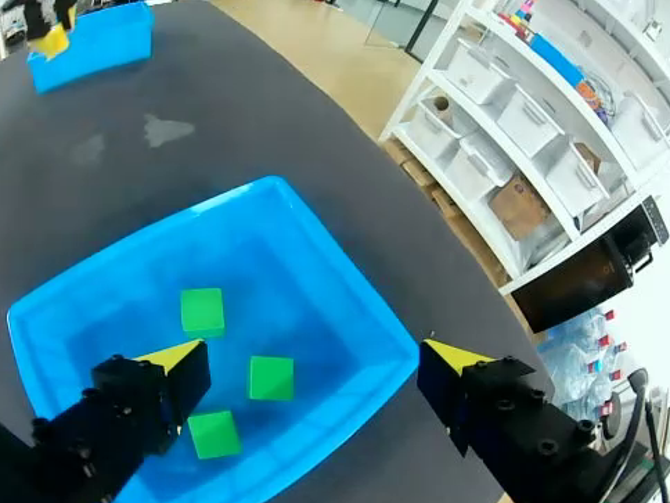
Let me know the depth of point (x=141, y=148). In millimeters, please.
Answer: 261 mm
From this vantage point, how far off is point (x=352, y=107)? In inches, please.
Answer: 66.4 in
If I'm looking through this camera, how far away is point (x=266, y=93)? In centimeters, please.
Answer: 36.7 cm
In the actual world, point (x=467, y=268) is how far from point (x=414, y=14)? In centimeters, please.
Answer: 324.3 cm
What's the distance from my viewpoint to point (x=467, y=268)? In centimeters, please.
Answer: 33.3 cm
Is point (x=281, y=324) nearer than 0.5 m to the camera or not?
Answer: Yes
